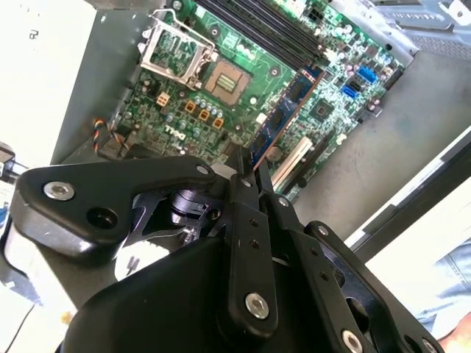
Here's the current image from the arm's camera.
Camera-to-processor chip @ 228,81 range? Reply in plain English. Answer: The camera is 32.3 cm from the processor chip @ 228,81.
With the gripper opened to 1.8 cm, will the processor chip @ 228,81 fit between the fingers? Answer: no
